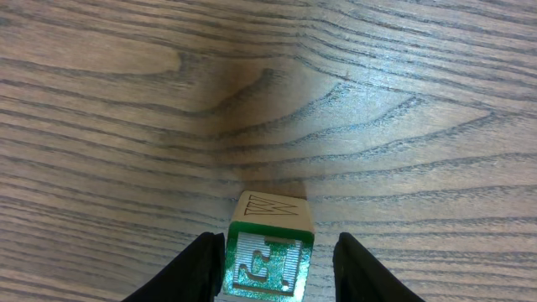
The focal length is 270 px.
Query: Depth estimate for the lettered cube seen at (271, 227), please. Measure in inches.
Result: 3.7 inches.
